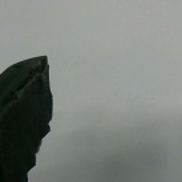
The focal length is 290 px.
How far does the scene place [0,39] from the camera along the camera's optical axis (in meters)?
0.22

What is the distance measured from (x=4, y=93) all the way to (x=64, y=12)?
0.16 m

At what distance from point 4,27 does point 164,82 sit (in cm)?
12.7

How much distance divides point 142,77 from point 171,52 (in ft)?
0.10

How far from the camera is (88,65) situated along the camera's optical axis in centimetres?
19.6

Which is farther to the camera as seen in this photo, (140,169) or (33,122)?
(140,169)

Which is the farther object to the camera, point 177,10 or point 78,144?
point 177,10

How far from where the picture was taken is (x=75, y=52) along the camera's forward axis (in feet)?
0.67

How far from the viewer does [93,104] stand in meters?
0.18

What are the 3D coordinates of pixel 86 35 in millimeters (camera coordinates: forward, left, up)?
(212, 2, 41)

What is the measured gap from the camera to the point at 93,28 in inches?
8.47

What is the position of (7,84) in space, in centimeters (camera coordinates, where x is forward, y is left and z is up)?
(8.3, 2.2, 0.2)

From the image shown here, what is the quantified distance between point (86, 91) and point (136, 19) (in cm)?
7.3

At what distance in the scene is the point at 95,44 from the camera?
0.676ft

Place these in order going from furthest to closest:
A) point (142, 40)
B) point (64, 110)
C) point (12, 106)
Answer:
point (142, 40) > point (64, 110) > point (12, 106)

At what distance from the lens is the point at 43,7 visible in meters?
0.23

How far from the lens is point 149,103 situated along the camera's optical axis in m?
0.18

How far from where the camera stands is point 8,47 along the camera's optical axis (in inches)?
8.39

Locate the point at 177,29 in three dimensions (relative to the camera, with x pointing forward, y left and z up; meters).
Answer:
(0.207, -0.065, 0.046)

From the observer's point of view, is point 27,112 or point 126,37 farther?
point 126,37

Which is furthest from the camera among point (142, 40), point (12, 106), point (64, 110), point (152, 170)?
point (142, 40)

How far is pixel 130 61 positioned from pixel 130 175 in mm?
77

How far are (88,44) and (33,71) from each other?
0.12 metres
